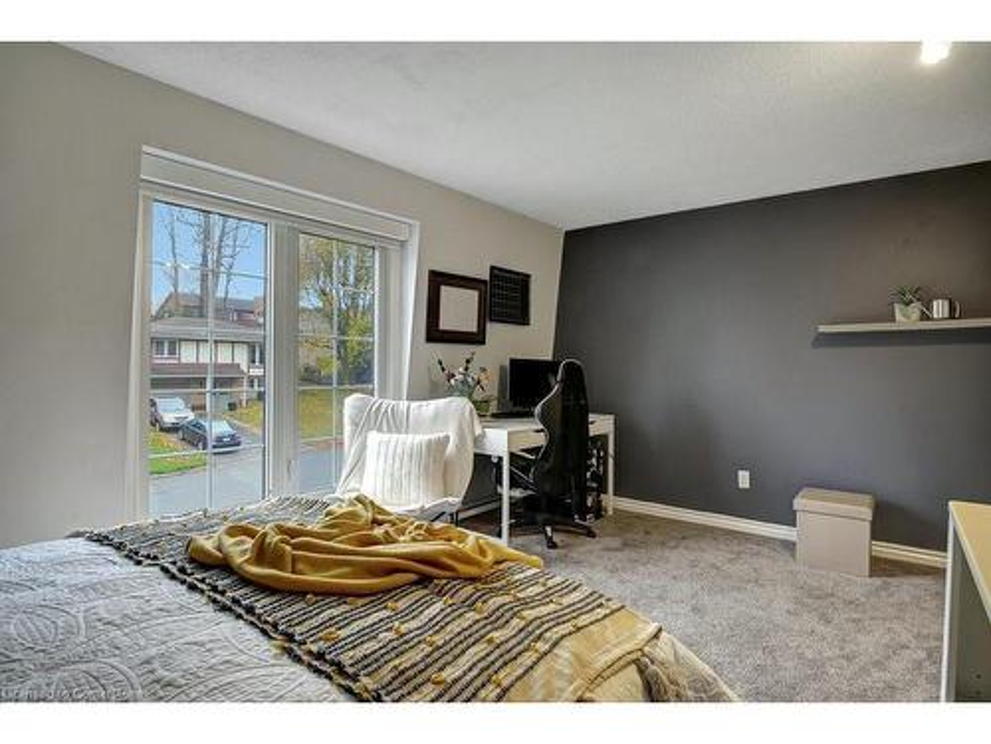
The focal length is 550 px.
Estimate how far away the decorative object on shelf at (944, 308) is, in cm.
302.2
